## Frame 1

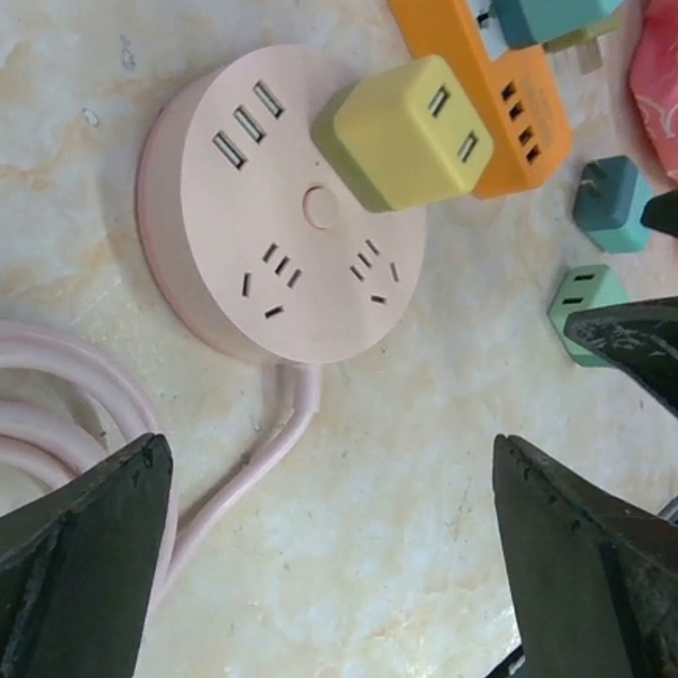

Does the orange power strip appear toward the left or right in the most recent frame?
Right

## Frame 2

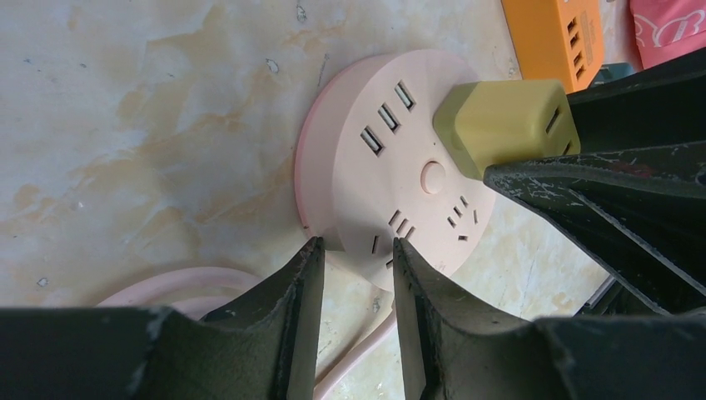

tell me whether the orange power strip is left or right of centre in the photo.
Right

